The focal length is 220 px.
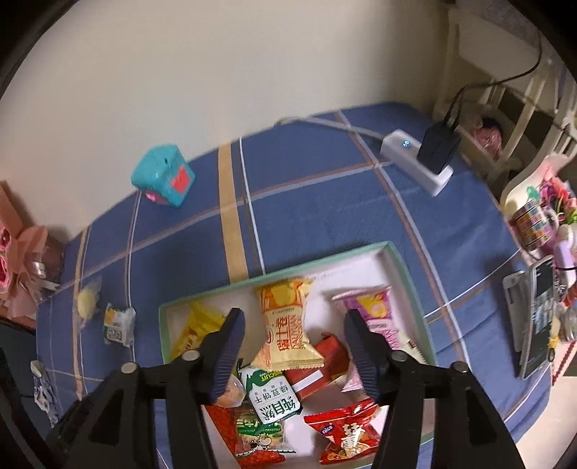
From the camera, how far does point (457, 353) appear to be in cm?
18.8

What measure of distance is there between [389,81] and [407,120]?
9.3 centimetres

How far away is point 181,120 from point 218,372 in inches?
15.57

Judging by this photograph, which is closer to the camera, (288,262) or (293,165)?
(288,262)

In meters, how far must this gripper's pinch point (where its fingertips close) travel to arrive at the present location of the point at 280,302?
0.079

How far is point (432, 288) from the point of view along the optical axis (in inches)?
8.78

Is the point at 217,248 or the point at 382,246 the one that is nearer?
the point at 382,246

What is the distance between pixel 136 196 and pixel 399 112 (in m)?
0.571

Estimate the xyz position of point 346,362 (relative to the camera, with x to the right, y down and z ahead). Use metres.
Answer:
(0.050, 0.102, 0.188)

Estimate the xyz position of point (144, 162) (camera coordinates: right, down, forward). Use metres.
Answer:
(-0.239, -0.148, 0.276)

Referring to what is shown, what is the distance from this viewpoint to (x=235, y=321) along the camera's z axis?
0.329 ft

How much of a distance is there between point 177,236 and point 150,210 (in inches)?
4.28

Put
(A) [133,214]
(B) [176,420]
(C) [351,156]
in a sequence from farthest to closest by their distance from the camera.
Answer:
(A) [133,214], (C) [351,156], (B) [176,420]

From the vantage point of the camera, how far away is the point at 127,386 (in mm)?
51

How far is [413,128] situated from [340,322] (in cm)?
37.0

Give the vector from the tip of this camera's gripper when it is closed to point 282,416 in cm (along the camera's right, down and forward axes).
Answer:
(-1.0, 10.8, 3.0)

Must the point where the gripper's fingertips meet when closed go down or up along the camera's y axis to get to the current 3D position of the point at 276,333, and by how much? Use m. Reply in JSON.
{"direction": "down", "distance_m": 0.031}

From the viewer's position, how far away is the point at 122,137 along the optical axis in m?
0.271

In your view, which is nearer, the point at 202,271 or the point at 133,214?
the point at 202,271

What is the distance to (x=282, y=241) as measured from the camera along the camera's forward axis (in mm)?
274

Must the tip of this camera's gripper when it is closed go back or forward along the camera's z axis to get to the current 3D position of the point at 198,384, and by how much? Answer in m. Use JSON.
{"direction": "back", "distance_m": 0.068}

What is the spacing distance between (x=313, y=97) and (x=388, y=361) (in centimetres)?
42.1

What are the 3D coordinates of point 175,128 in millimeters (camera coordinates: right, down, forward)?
(-207, -223, 307)

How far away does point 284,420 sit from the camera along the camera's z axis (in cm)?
18.3

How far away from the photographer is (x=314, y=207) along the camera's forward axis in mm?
285

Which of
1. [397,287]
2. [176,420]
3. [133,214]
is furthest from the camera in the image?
[133,214]

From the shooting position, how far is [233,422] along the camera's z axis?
18.8 cm
